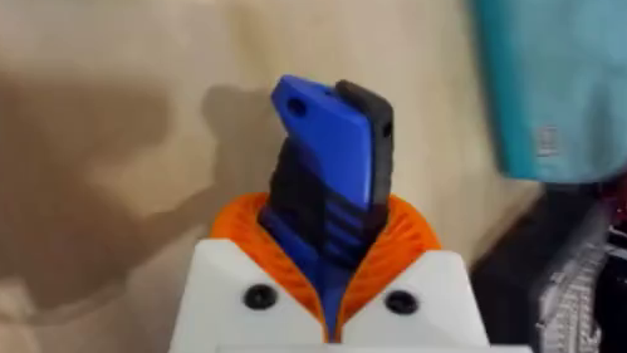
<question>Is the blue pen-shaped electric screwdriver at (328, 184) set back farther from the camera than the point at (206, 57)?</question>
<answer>No</answer>
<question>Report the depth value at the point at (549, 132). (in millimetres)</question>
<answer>367 mm</answer>
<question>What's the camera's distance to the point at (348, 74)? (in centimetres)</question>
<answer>26 cm</answer>
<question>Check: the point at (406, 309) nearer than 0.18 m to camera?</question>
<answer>Yes</answer>
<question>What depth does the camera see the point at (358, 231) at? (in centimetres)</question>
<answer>15 cm</answer>
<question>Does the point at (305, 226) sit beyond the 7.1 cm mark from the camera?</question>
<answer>Yes</answer>
